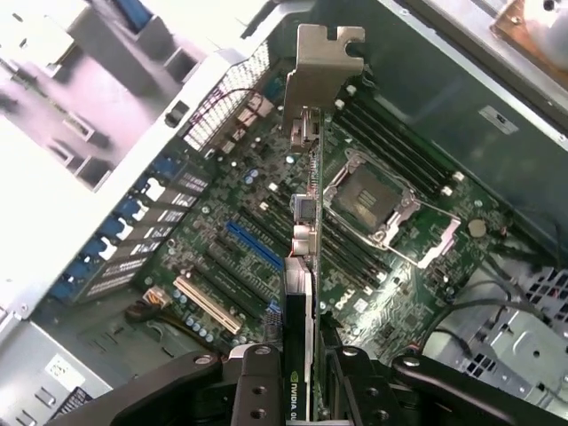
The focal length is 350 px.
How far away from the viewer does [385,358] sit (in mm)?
377

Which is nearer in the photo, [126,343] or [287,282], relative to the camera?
[287,282]

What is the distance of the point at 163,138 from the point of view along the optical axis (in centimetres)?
23.7

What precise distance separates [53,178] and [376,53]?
378 millimetres

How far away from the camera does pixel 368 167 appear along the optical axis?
15.09 inches

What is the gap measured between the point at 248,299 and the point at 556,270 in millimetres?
334

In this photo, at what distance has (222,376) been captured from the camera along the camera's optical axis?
0.098m

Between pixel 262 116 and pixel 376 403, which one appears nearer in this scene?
pixel 376 403

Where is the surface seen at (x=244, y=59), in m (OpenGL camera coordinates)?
(-0.028, 0.113, -0.250)

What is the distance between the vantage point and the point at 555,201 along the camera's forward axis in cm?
31.0

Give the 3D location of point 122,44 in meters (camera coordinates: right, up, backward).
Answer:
(-0.153, 0.164, -0.329)

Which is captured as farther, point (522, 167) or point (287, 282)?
point (522, 167)

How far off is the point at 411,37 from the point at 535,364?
0.289m

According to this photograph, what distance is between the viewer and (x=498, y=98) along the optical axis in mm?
239

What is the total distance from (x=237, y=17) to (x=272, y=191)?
217 mm

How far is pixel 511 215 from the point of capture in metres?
0.379

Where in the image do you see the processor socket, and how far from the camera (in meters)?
(382,201), 0.380 meters

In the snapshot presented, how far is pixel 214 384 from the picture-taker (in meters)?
0.095
